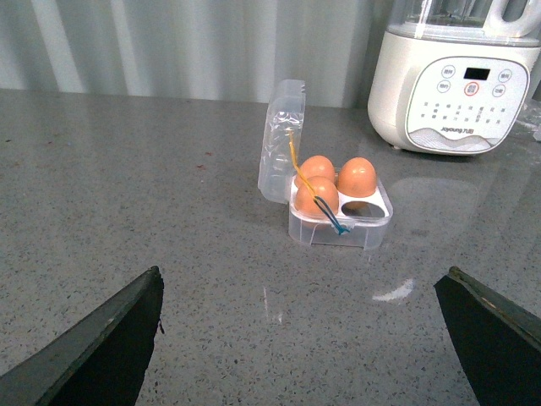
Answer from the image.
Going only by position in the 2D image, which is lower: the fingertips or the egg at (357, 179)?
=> the fingertips
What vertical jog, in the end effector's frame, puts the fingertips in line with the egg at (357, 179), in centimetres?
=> 7.8 centimetres down
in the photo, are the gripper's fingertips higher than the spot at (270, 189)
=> no
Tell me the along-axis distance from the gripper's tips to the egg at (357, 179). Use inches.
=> 9.3 inches
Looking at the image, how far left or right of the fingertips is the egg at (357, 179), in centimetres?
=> 8.1 centimetres right
